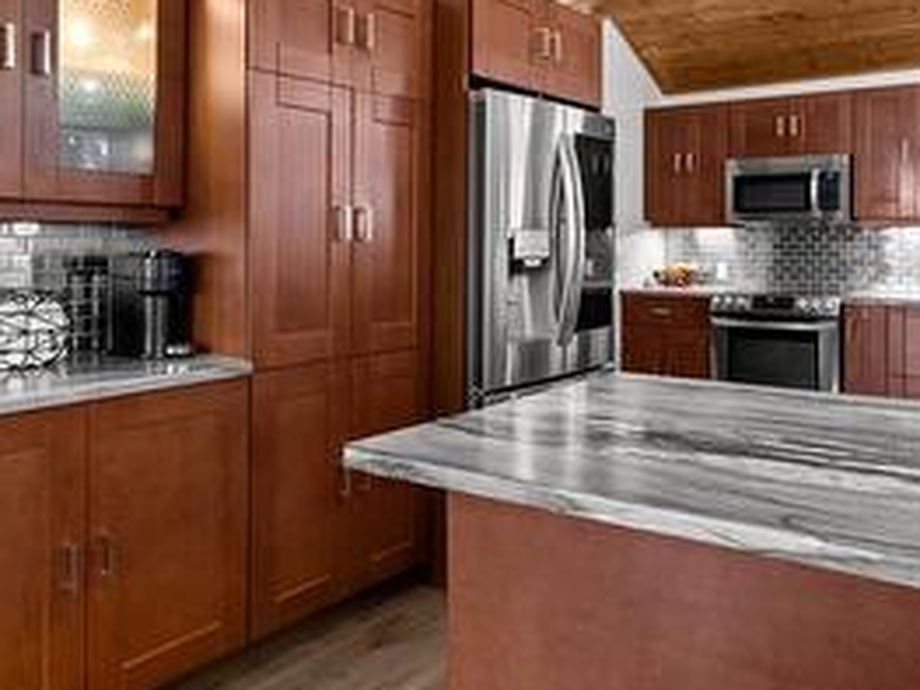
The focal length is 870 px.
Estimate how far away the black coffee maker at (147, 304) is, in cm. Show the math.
Opposite edges: (152, 247), (152, 361)
Real size ≈ 33.3 cm
Apparent size = 361 - 247 = 114 px
Depth = focal length × real size / apparent size = 870 × 33.3 / 114 = 254.1 cm
